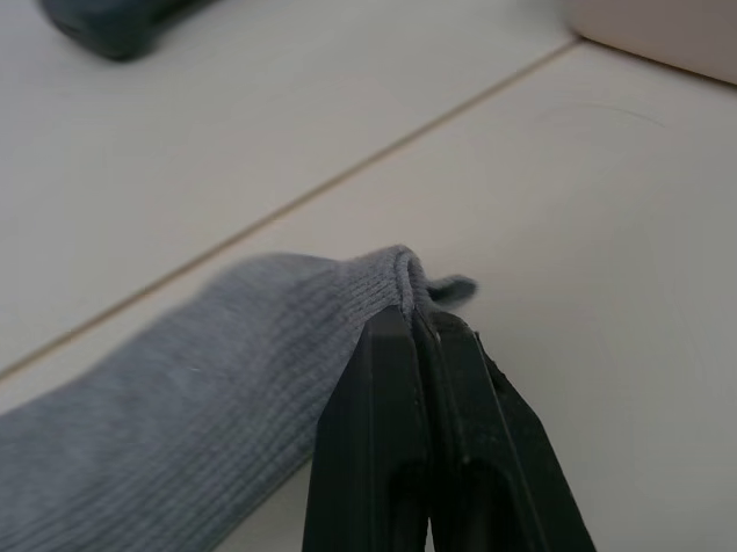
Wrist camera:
From the viewpoint of this photo, the point at (416, 317) is 8.7 centimetres away.
The camera is separated from the point at (132, 296) by 17.1 centimetres.
In this image, the depth of the point at (122, 398) is roughly 10.6 centimetres.
